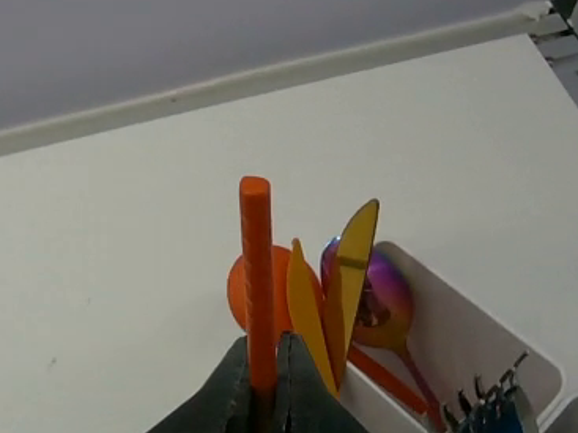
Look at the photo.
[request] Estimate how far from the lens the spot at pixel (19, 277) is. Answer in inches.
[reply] I'd say 16.5 inches.
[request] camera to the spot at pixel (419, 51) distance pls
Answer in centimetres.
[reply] The camera is 52.7 centimetres from the spot at pixel (419, 51).
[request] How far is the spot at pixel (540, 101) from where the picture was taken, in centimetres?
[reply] Somewhere near 48.2 centimetres.
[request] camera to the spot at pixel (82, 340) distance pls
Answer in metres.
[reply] Roughly 0.389 metres.
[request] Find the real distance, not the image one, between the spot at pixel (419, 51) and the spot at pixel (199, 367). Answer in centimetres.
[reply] About 32.0 centimetres, straight-line.
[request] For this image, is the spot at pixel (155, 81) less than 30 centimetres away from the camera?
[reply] nope
